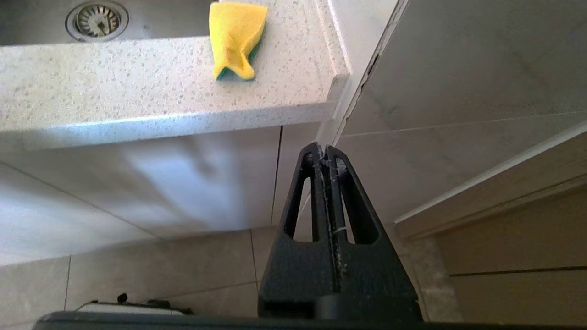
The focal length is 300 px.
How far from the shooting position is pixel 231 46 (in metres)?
0.305

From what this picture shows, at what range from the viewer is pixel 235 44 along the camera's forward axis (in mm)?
309
